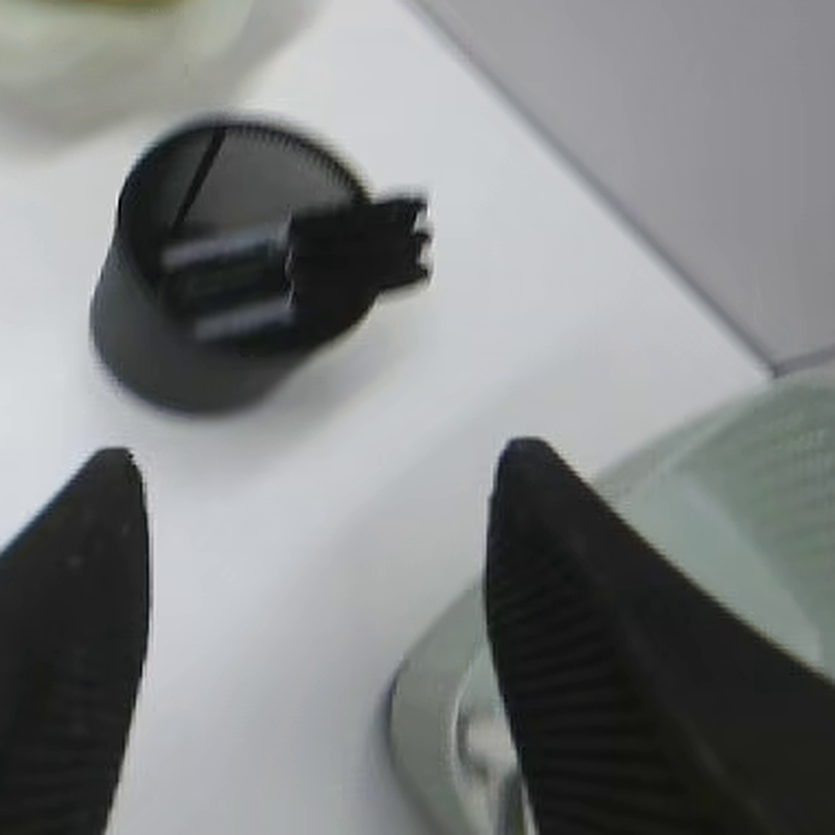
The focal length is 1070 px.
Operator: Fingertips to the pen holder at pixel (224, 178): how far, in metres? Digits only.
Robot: 0.245
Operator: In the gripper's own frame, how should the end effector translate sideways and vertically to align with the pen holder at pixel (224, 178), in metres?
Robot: left: 0.029 and down: 0.036
